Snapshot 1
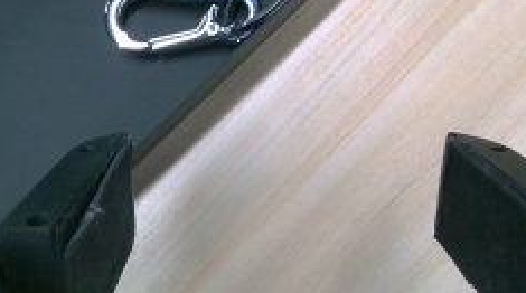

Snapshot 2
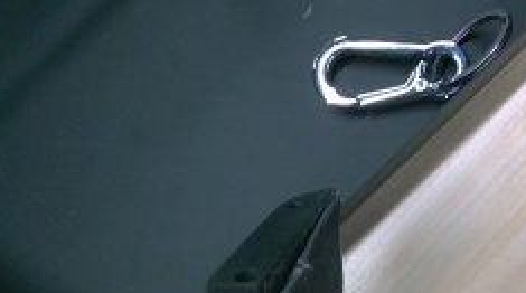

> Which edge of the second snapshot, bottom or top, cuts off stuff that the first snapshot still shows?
bottom
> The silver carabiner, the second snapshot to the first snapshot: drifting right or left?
left
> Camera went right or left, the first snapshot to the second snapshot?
left
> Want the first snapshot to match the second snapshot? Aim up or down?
up
